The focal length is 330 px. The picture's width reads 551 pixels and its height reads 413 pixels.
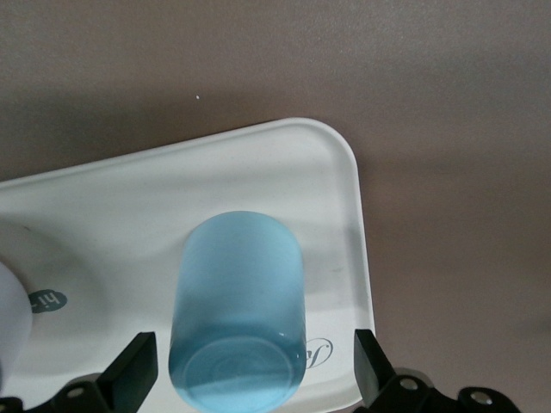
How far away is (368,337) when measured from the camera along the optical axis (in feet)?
0.454

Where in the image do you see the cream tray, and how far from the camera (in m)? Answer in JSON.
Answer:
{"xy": [340, 173], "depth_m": 0.193}

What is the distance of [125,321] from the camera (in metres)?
0.217

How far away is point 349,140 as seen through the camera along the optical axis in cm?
18.8

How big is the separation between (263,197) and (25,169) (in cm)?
12.8

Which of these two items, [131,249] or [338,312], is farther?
[338,312]

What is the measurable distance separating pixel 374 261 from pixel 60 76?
205 millimetres

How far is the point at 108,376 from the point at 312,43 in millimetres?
169

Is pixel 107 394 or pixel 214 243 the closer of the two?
pixel 107 394

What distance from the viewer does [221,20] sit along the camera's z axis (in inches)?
6.27

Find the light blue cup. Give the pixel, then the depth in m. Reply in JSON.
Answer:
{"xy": [238, 310], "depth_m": 0.131}

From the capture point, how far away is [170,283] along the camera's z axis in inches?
8.25

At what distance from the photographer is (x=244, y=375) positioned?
5.12 inches

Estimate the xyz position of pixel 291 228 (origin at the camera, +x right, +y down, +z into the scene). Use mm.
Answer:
(8, 11, 204)

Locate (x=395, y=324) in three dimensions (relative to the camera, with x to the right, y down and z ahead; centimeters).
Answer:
(8.6, 8.4, 24.3)

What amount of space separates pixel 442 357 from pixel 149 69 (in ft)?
0.934

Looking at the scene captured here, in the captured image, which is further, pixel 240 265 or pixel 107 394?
pixel 240 265

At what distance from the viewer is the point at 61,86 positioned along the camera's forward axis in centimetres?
16.3

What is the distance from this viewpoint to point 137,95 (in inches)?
6.61
